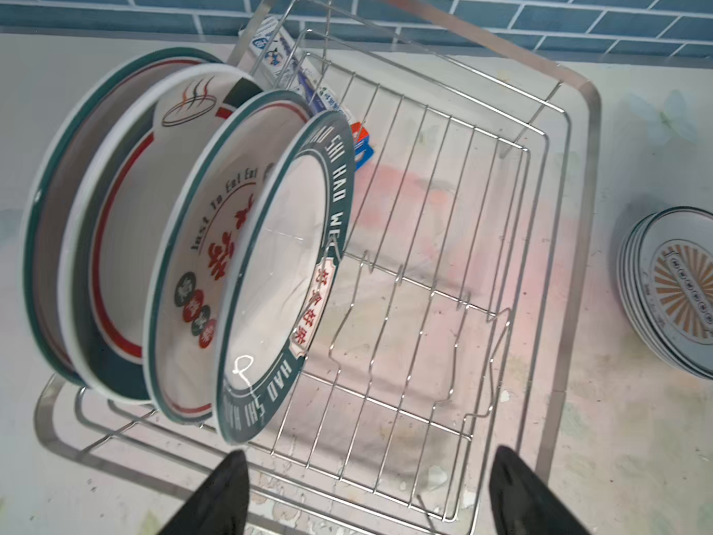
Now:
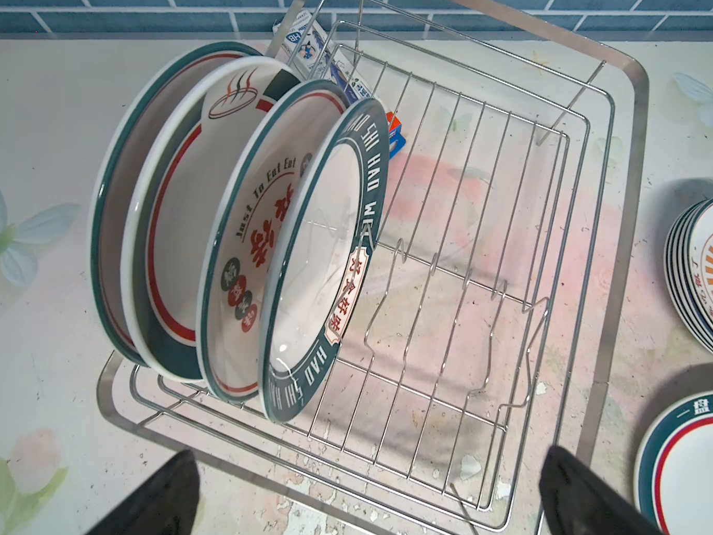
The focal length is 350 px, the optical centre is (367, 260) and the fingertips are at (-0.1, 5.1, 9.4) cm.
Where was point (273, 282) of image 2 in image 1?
[228, 295]
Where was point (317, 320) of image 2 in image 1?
[282, 332]
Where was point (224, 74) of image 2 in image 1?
[179, 80]
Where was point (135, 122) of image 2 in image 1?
[78, 127]
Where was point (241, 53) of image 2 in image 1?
[199, 60]
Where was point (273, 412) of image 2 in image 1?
[229, 433]
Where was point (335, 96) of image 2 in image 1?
[298, 107]
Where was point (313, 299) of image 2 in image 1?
[277, 312]
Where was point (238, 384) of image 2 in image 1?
[193, 404]
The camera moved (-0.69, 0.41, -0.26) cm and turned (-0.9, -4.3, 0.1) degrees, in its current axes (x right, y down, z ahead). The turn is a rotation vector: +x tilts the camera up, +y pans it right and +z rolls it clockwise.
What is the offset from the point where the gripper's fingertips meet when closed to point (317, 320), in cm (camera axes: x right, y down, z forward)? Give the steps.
In image 1: (282, 332)
Lens distortion: small
Corrected for the turn = (282, 332) rotated by (0.9, 4.3, -0.1) degrees = (310, 325)
Shift in x = 310 − 317 = -7 px, too small to triangulate
Estimated depth ≈ 28.1 cm
Right of the camera ≈ -4.0 cm
Down from the camera ≈ 4.4 cm
From the fingertips = (right, down, depth) − fingertips = (-4.0, 4.4, 28.1) − (-0.1, 5.1, 9.4) = (-3.9, -0.7, 18.7) cm
Would the fingertips close on that exact spot? no
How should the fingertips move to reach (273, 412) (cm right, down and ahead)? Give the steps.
In image 1: (229, 433)
Lens distortion: small
Corrected for the turn = (229, 433) rotated by (0.9, 4.3, -0.1) degrees = (260, 422)
Shift in x = 260 − 273 = -13 px
Pixels from centre = 260 − 367 = -107 px
Depth = (focal length × move right − pixels from centre × move ahead) / shift = (350 × (-0.69) − (-107) × (-0.26)) / (-13) = (-241.5 − 27.82) / (-13) = -269.32 / (-13) = 20.7 cm
Right of the camera ≈ -5.5 cm
Down from the camera ≈ 8.3 cm
From the fingertips = (right, down, depth) − fingertips = (-5.5, 8.3, 20.7) − (-0.1, 5.1, 9.4) = (-5.4, 3.2, 11.3) cm
Would the fingertips close on that exact spot? no
